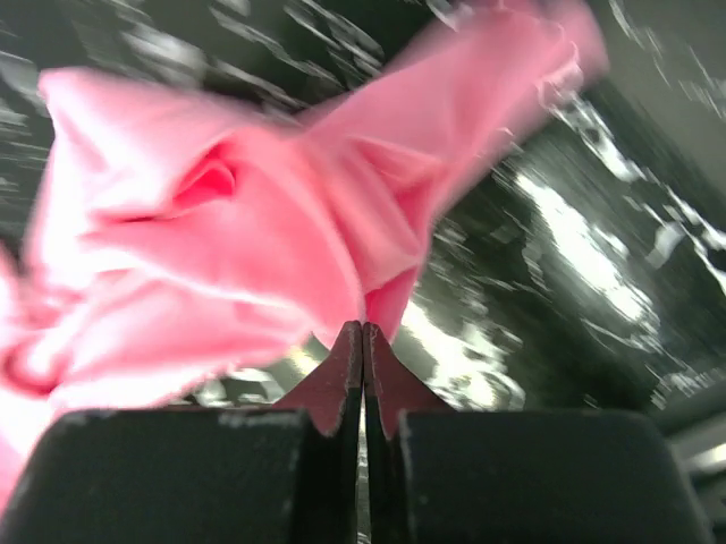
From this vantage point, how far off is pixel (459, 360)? About 284mm from the camera.
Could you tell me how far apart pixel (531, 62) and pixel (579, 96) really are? approx 29mm
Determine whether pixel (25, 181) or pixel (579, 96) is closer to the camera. Pixel (579, 96) sits closer.
